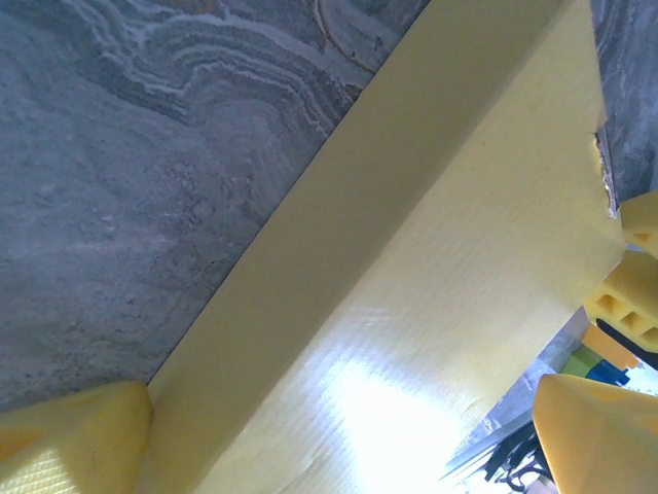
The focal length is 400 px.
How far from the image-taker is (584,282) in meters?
0.15

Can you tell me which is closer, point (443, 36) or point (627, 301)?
point (443, 36)

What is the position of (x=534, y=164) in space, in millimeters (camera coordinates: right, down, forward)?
(44, -18, 88)

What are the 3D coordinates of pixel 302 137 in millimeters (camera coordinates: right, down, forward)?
(-7, -24, 89)

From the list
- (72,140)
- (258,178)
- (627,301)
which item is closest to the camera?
(72,140)

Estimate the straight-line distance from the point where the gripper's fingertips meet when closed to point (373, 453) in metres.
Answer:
0.03

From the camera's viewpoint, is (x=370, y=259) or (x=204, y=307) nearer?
(x=370, y=259)

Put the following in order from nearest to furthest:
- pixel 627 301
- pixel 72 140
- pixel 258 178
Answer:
pixel 72 140 → pixel 258 178 → pixel 627 301

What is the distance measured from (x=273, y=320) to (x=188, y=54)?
51 millimetres

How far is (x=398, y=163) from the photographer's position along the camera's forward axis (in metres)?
0.08

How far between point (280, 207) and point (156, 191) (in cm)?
2.8

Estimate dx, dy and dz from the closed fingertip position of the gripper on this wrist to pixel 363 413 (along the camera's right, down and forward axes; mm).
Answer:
(6, 6, 6)

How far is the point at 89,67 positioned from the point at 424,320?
8.0cm

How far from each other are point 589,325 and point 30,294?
0.40 m

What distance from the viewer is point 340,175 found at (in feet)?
0.28

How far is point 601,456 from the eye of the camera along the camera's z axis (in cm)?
7.1

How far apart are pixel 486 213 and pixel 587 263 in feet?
0.25

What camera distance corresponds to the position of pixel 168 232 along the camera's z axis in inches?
3.26

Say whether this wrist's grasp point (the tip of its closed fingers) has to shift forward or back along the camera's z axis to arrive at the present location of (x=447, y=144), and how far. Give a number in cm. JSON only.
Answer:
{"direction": "back", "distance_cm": 2.0}

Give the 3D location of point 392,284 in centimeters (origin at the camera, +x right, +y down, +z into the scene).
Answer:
(1.2, 0.7, 8.0)

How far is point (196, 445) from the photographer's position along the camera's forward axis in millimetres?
83

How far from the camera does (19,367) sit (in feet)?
0.26

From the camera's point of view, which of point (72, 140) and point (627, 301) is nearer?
point (72, 140)

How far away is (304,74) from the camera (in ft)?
0.27

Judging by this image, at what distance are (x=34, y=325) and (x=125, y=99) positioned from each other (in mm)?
48

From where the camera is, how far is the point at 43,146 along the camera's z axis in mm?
63

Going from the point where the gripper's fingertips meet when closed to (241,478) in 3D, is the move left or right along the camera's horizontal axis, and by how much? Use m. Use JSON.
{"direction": "left", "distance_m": 0.021}
